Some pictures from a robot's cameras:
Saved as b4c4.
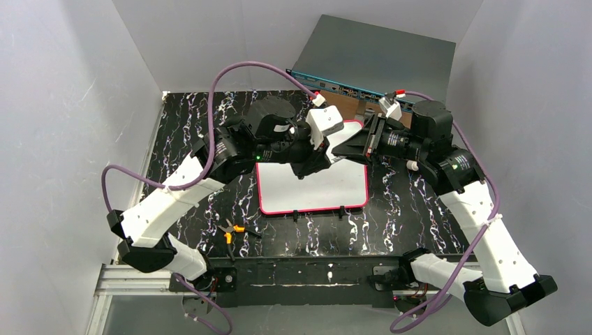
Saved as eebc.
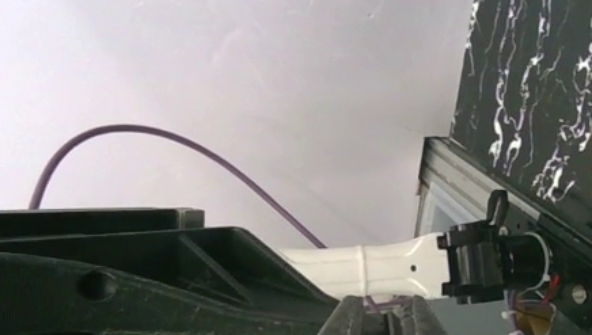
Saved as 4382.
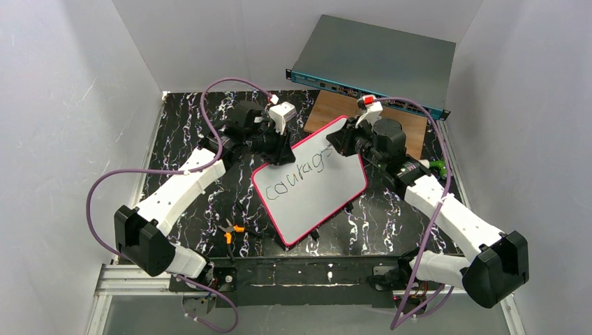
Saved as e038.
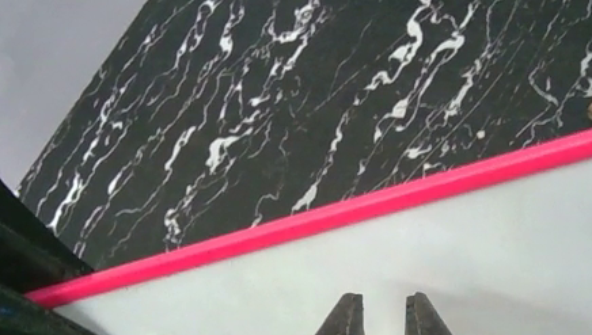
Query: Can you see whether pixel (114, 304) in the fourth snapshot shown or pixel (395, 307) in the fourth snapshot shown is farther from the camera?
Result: pixel (114, 304) in the fourth snapshot shown
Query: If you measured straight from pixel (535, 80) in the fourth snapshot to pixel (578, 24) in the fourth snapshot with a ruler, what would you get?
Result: approximately 6.0 cm
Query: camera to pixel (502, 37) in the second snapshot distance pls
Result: approximately 72.6 cm
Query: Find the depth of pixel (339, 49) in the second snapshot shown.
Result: approximately 82.7 cm
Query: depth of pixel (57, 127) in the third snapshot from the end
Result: approximately 78.8 cm
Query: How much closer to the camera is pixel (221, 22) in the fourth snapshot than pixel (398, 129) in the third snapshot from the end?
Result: 20.0 cm
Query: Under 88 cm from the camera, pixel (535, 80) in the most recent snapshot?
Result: yes
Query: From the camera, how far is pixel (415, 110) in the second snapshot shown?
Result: approximately 88.6 cm
